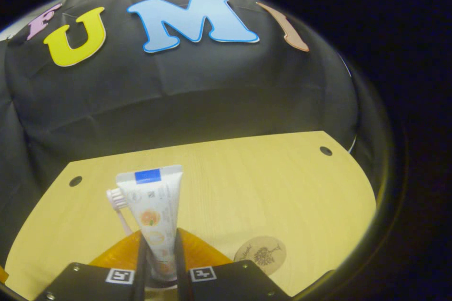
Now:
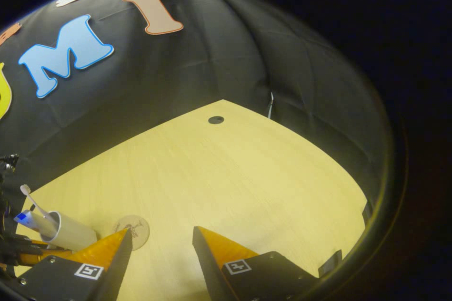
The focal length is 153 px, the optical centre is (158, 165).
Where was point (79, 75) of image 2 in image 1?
[212, 47]
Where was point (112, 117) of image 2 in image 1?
[231, 106]
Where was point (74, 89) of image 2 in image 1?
[200, 58]
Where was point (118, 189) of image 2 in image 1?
[241, 196]
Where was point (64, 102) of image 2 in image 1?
[182, 66]
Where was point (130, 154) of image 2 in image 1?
[246, 156]
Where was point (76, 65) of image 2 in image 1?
[212, 35]
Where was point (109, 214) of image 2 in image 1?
[234, 229]
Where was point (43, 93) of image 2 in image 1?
[154, 48]
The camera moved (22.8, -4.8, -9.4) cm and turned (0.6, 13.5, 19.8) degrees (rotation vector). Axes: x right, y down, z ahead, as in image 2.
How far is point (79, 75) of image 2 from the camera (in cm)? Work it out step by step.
Same point in image 1: (212, 47)
Lens distortion: too large to triangulate
Depth by eye ≈ 40.4 cm
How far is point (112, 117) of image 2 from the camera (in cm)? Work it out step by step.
Same point in image 1: (231, 106)
Lens distortion: too large to triangulate
Depth by eye ≈ 54.9 cm
